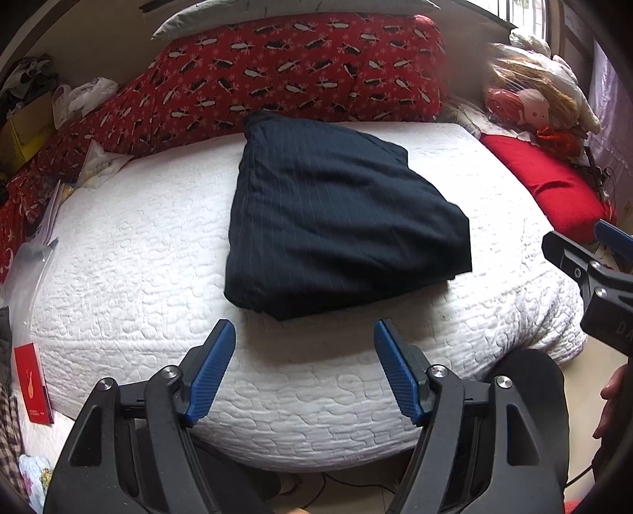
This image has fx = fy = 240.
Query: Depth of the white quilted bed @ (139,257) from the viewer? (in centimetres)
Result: 26.9
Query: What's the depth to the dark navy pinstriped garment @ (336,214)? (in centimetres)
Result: 19.9
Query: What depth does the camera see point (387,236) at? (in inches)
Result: 7.1
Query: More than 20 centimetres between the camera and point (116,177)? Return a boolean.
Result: True
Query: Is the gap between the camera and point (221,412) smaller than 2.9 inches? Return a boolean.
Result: False
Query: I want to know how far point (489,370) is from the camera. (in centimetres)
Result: 20.1
